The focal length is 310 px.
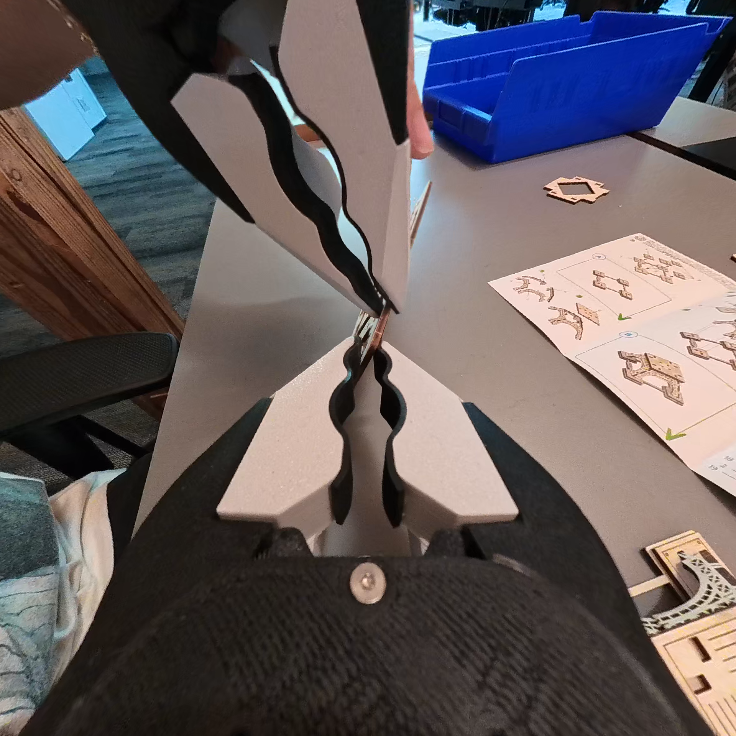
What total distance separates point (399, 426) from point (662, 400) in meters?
0.187

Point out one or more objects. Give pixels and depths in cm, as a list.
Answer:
- blue plastic bin [557,79]: 35.0 cm
- wooden strip [372,332]: 14.3 cm

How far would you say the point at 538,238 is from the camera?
300 millimetres

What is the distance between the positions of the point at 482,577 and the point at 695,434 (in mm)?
197

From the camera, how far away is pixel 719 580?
11.5cm

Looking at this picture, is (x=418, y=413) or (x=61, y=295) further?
(x=61, y=295)

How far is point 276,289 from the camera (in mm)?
287

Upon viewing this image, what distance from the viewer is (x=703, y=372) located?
0.182 metres

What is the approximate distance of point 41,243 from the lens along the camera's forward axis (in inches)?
21.58

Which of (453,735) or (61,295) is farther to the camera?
(61,295)

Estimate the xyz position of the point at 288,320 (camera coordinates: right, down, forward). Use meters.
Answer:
(-0.067, -0.040, 0.259)

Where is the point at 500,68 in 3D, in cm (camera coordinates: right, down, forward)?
(21.3, -48.1, 49.5)

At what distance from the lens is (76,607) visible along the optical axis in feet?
0.632

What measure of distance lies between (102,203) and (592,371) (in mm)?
3486

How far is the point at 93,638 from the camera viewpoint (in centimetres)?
4.7

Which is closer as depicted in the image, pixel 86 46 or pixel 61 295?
pixel 86 46

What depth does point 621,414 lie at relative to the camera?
18.2 centimetres

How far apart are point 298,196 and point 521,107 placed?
15.95 inches
